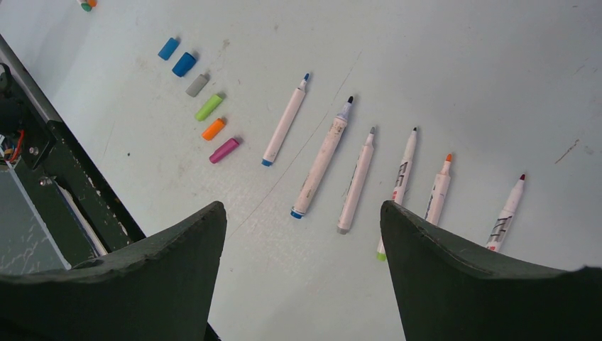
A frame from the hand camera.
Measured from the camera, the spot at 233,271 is 14 in away.
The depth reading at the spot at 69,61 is 20 in.
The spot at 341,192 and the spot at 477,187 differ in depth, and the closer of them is the spot at 477,187.
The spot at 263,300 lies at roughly 14 in from the camera.
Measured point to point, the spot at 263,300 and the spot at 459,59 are 13 in apart.
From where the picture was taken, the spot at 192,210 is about 15 in away.
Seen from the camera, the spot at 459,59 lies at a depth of 11 in.
